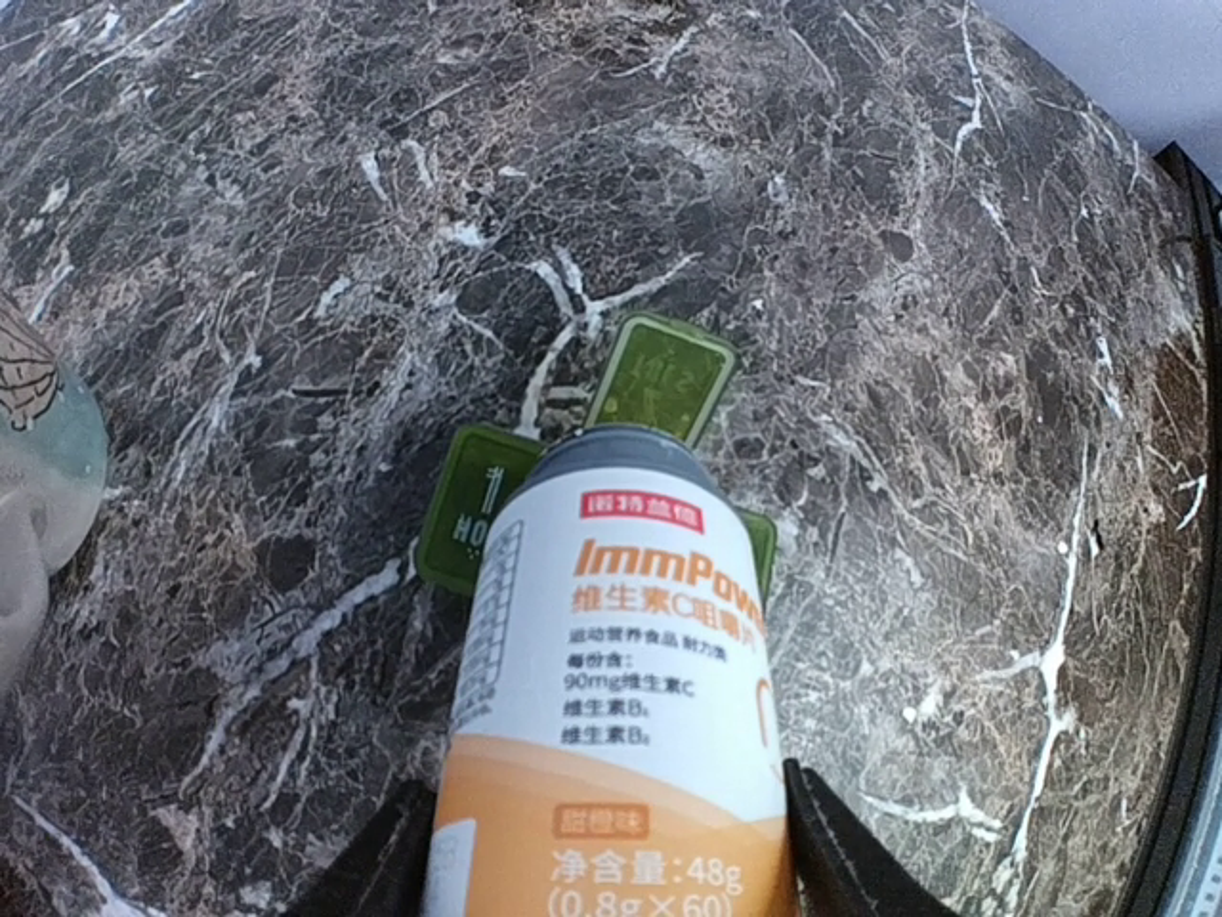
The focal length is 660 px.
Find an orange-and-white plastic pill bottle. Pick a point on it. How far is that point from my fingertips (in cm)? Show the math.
Where the fingertips would meet: at (610, 808), depth ≈ 9.2 cm
Orange-and-white plastic pill bottle: at (613, 788), depth ≈ 6.7 cm
Forward = object depth − fingertip depth = 6.7 − 9.2 = -2.5 cm
Right of the fingertips ≈ 0.0 cm
Down from the fingertips ≈ -1.7 cm
Straight-line distance = √(forward² + right² + down²) = √((-2.5)² + 0.0² + (-1.7)²) = 3.0 cm
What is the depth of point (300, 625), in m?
0.16
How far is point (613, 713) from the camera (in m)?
0.07
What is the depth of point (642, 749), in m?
0.07
